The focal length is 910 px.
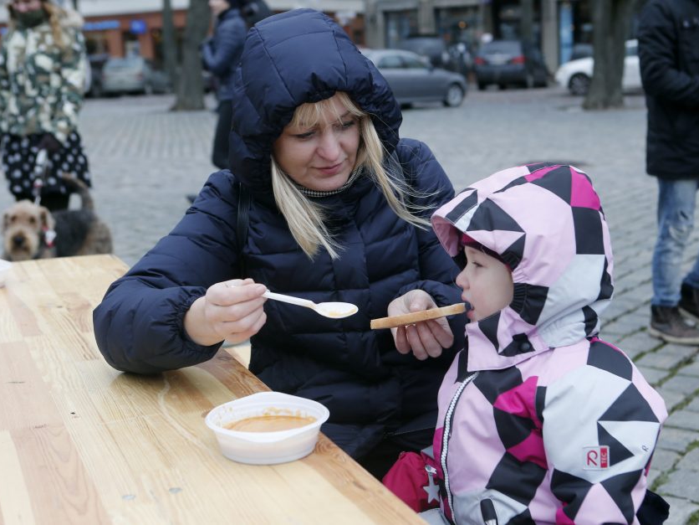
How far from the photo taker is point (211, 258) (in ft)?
7.13

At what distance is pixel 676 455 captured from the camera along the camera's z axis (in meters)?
3.32

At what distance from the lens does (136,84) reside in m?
33.2

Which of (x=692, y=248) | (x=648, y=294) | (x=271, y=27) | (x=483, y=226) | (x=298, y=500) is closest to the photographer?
(x=298, y=500)

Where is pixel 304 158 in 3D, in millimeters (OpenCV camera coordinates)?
(-104, -242, 2111)

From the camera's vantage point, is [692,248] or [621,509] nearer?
[621,509]

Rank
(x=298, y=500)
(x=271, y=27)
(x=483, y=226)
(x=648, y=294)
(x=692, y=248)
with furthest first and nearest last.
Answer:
(x=692, y=248) → (x=648, y=294) → (x=271, y=27) → (x=483, y=226) → (x=298, y=500)

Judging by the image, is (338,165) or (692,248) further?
(692,248)

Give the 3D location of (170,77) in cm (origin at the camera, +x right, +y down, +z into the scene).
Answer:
(-686, -707, 3472)

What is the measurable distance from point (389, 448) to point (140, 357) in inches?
27.7

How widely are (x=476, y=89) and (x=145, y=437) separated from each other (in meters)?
30.5

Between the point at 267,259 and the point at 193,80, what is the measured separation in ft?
70.2

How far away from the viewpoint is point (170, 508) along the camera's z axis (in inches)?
54.7

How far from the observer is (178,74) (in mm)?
26630

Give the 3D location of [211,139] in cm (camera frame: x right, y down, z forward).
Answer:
(-233, -208, 1535)

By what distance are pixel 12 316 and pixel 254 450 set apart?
134cm

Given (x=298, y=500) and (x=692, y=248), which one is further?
(x=692, y=248)

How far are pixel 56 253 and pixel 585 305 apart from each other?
5362 mm

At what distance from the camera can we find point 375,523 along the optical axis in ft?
4.30

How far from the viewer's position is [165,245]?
2135 mm

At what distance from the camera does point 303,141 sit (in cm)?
210

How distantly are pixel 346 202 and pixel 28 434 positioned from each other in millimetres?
906

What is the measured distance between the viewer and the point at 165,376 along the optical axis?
201 centimetres
